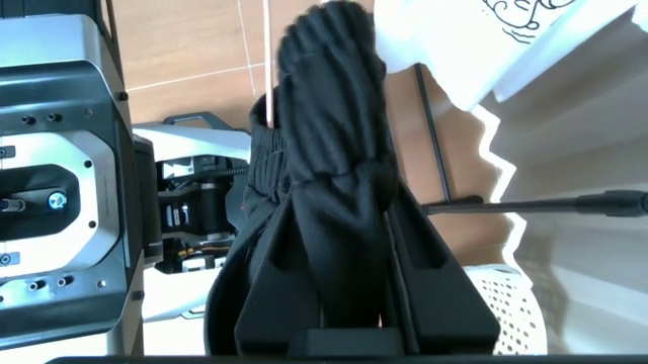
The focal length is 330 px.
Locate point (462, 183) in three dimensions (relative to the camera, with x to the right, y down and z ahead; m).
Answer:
(0.532, 0.010, 1.220)

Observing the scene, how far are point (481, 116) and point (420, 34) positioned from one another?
62.1 cm

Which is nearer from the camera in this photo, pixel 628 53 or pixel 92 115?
pixel 92 115

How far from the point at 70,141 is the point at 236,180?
606mm

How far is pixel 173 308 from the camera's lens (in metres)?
0.887

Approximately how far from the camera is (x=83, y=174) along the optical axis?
13.51 inches

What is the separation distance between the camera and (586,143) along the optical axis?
0.798 m

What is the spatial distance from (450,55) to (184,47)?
0.962 metres

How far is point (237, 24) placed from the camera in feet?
4.063

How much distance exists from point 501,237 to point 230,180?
0.994 meters

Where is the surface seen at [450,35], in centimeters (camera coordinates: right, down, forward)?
(29.0, -32.3, 72.4)

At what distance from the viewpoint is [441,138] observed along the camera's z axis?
1.232 meters

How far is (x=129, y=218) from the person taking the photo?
0.359 metres

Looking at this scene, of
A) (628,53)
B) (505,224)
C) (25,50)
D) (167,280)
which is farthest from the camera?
(505,224)

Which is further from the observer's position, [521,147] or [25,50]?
[521,147]

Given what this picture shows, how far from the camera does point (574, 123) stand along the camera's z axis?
80.4 cm

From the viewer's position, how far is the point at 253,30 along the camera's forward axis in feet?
4.061

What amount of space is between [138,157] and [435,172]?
3.416 ft

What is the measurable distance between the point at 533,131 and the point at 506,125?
4.93 inches

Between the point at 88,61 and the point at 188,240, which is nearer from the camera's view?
the point at 88,61

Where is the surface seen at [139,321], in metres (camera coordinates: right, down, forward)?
(-0.202, 0.157, 0.363)

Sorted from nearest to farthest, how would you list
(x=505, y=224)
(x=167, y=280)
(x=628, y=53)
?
(x=628, y=53), (x=167, y=280), (x=505, y=224)

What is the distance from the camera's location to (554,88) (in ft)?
2.676
